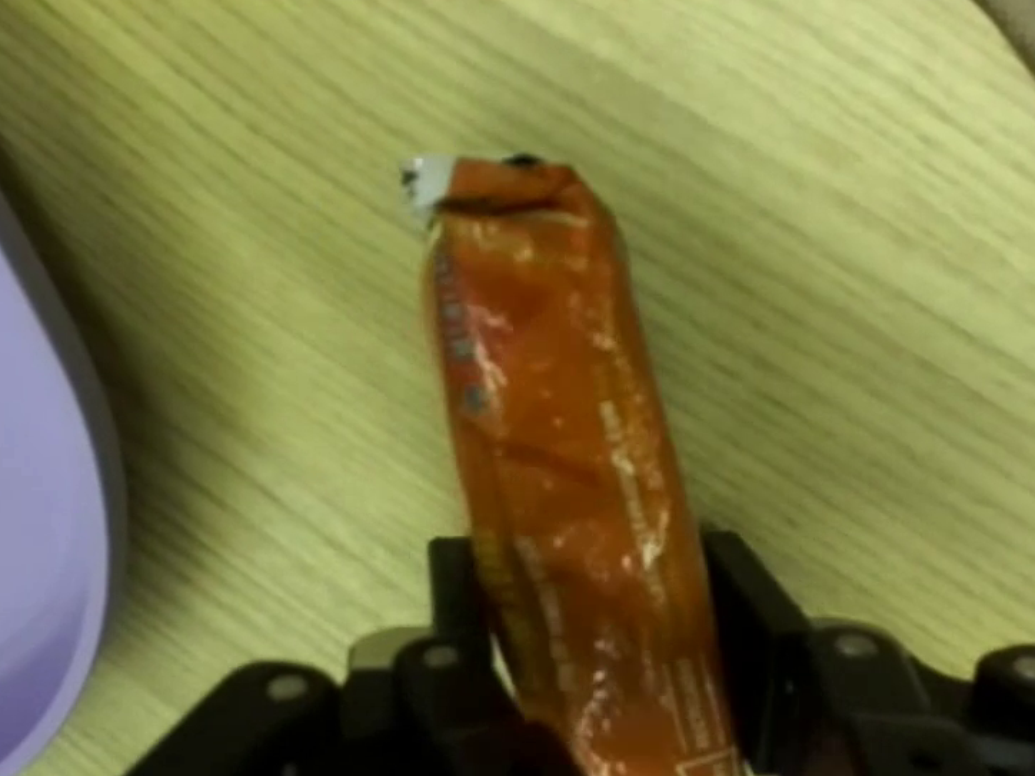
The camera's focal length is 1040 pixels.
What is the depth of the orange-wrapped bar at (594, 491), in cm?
14.0
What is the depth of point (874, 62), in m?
0.151
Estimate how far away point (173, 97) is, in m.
0.173
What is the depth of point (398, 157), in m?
0.168
